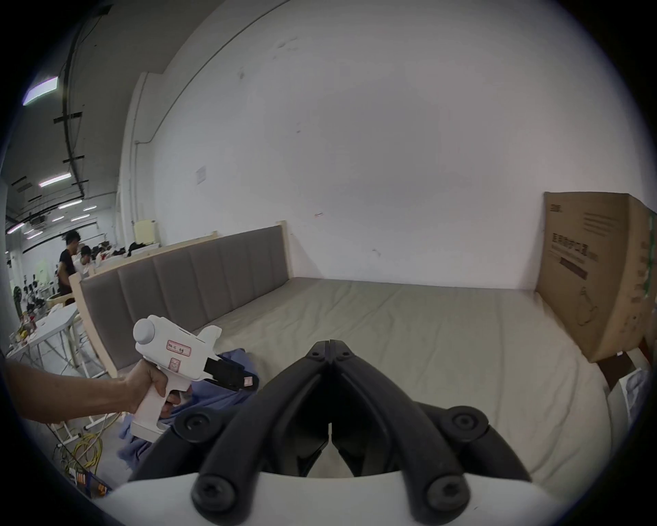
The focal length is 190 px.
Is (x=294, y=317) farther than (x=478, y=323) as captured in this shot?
Yes

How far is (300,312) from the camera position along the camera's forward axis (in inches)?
31.45

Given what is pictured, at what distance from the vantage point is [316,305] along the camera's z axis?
846mm

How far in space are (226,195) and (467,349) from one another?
184.6 centimetres

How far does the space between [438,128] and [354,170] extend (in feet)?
1.621

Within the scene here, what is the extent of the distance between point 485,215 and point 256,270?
47.57 inches

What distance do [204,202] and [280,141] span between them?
3.623ft

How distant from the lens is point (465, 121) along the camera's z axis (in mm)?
600

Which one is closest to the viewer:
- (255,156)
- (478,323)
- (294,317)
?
(478,323)

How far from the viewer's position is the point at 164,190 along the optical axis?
2204mm

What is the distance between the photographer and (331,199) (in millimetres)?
1053

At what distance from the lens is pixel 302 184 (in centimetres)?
110.6

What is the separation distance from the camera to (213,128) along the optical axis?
135.4 centimetres

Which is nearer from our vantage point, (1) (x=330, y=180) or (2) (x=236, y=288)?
(2) (x=236, y=288)

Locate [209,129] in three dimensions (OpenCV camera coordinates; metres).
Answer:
(-1.177, -1.326, 1.382)

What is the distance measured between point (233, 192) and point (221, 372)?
1531mm

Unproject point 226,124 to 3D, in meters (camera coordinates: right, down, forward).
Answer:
(-0.903, -1.226, 1.267)

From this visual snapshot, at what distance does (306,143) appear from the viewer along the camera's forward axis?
3.337ft

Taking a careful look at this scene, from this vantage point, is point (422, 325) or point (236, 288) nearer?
point (422, 325)

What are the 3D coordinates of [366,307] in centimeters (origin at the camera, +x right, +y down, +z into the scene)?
(16.0, 18.3, 78.4)

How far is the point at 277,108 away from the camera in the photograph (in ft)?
3.356

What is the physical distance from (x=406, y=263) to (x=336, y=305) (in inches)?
16.99

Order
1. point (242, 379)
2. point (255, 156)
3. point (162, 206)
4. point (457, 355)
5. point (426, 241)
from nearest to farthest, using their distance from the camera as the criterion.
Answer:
point (242, 379), point (457, 355), point (426, 241), point (255, 156), point (162, 206)
